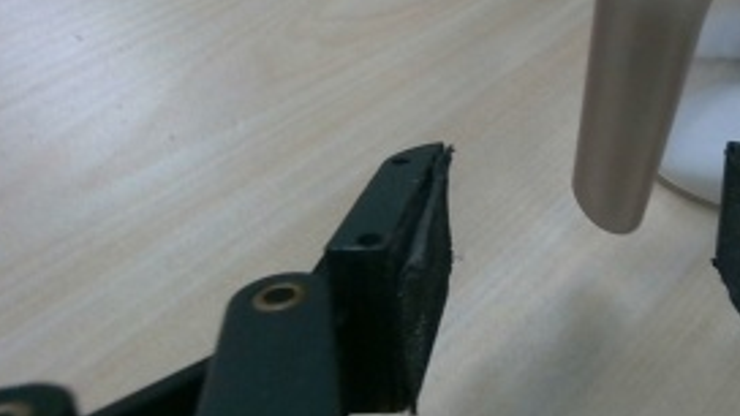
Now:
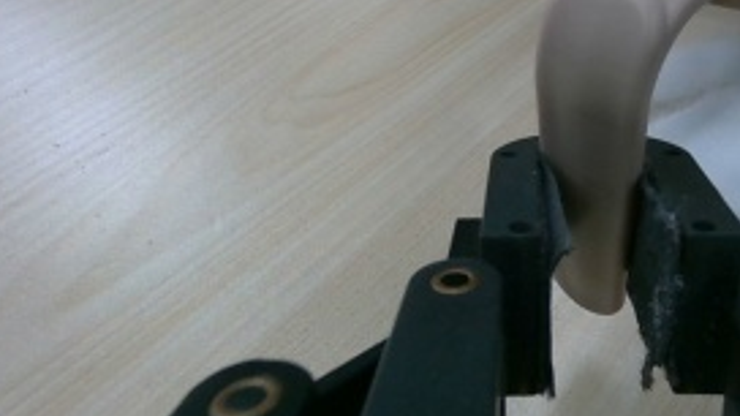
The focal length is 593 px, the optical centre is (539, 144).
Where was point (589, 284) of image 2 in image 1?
[610, 198]
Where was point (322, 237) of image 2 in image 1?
[343, 149]
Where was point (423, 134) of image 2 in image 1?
[440, 70]
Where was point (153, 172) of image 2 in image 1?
[177, 72]
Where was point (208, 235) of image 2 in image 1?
[230, 135]
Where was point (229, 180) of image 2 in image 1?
[253, 87]
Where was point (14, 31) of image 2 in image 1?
out of view
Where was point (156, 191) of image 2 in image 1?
[179, 90]
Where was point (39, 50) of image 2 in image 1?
out of view
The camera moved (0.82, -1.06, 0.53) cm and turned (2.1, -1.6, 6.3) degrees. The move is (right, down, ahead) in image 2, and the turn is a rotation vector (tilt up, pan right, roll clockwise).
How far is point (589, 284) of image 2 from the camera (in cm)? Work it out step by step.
Match in image 1: (610, 198)
Lens distortion: small
With the camera's turn undone = (610, 198) rotated by (-2.1, 1.6, -6.3) degrees = (634, 211)
Disparity in y = 211 - 284 = -73 px
Pixels from centre = 211 - 144 = 67 px
Depth = (focal length · move down - pixels from centre · move ahead) / disparity = (593 · (-1.06) - 67 · 0.53) / (-73) = (-628.58 - 35.51) / (-73) = -664.09 / (-73) = 9.1 cm
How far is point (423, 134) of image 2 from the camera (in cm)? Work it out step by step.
Match in image 1: (440, 70)
Lens distortion: small
With the camera's turn undone = (440, 70) rotated by (-2.1, 1.6, -6.3) degrees = (451, 103)
Disparity in y = 103 - 134 = -31 px
Pixels from centre = 103 - 144 = -41 px
Depth = (focal length · move down - pixels from centre · move ahead) / disparity = (593 · (-1.06) - (-41) · 0.53) / (-31) = (-628.58 - (-21.73)) / (-31) = -606.85 / (-31) = 19.6 cm
